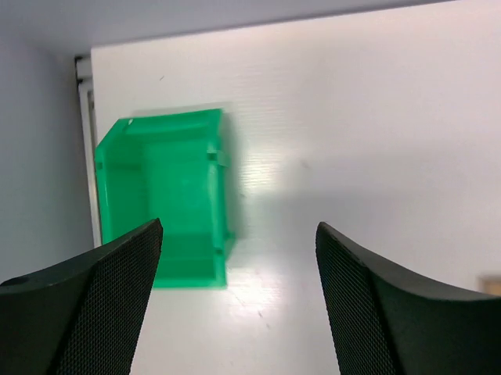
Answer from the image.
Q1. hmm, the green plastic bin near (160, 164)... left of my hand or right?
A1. left

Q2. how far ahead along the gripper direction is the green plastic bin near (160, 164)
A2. around 6.9 in

